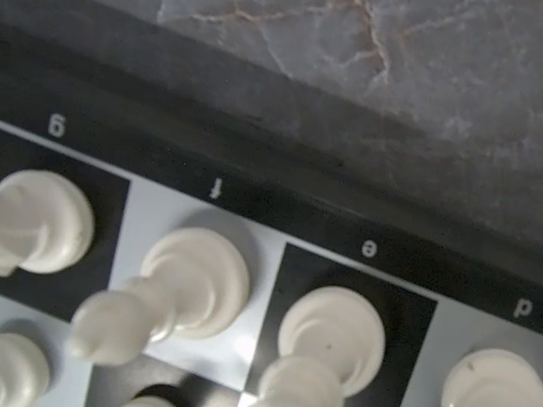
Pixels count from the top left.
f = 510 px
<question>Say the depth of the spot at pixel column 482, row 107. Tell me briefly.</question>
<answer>The spot at pixel column 482, row 107 sits about 10.1 cm away.</answer>
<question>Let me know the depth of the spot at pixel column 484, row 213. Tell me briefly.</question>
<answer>Roughly 10.3 cm.</answer>
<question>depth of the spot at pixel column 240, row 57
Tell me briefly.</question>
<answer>11.8 cm or so.</answer>
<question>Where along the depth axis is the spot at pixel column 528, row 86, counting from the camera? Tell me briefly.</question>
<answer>It's roughly 9.7 cm from the lens.</answer>
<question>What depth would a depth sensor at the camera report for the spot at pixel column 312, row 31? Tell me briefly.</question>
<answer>It's 11.2 cm away.</answer>
